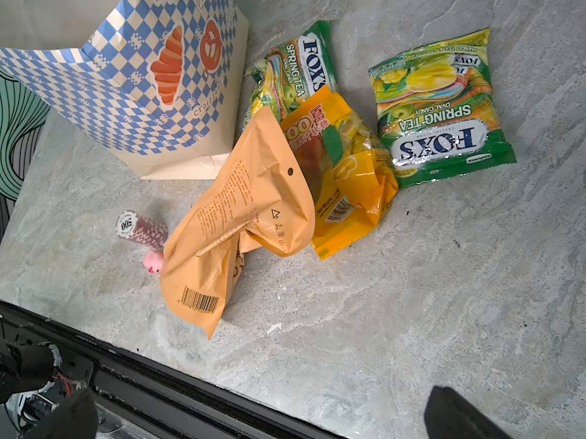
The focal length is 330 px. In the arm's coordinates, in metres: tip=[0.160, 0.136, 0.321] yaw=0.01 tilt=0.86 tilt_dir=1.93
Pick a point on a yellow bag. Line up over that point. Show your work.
Yellow bag: pixel (344, 159)
Where the gripper would land: (364, 353)
Gap right in the picture ≈ 0.004 m
Gap up in the picture ≈ 0.195 m
Picture right, in the arm's axes = (cos(yaw), sin(yaw)) = (cos(0.01), sin(0.01)) = (1.000, 0.010)
Picture up, in the arm's axes = (-sin(yaw), cos(yaw)) = (-0.010, 1.000)
Move = gap right · picture right + gap up · picture up = 0.004 · (1.000, 0.010) + 0.195 · (-0.010, 1.000) = (0.002, 0.195) m
Goal = tip + move = (0.160, 0.136) + (0.002, 0.195) = (0.162, 0.331) m
Distance to move = √(0.002² + 0.195²) = 0.195 m
Lined up before the move (within 0.02 m)? 0.195 ≥ 0.02, so no
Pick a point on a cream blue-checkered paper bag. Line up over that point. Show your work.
Cream blue-checkered paper bag: pixel (139, 72)
Where the gripper would land: (364, 353)
Gap right in the picture ≈ -0.171 m
Gap up in the picture ≈ 0.253 m
Picture right, in the arm's axes = (cos(yaw), sin(yaw)) = (cos(0.01), sin(0.01)) = (1.000, 0.010)
Picture up, in the arm's axes = (-sin(yaw), cos(yaw)) = (-0.010, 1.000)
Move = gap right · picture right + gap up · picture up = -0.171 · (1.000, 0.010) + 0.253 · (-0.010, 1.000) = (-0.174, 0.251) m
Goal = tip + move = (0.160, 0.136) + (-0.174, 0.251) = (-0.014, 0.387) m
Distance to move = √((-0.174)² + 0.251²) = 0.305 m
Lined up before the move (within 0.02 m)? 0.305 ≥ 0.02, so no
